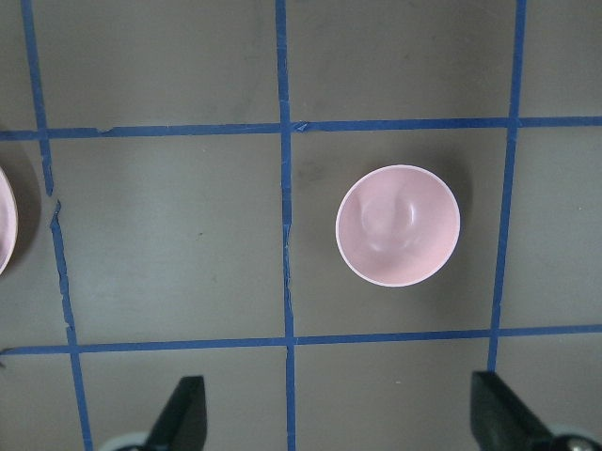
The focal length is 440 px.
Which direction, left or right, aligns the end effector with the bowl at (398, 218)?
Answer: right
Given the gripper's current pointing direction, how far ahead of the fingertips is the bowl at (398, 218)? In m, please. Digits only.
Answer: 0.309
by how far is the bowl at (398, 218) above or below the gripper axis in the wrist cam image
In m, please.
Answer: up by 0.035
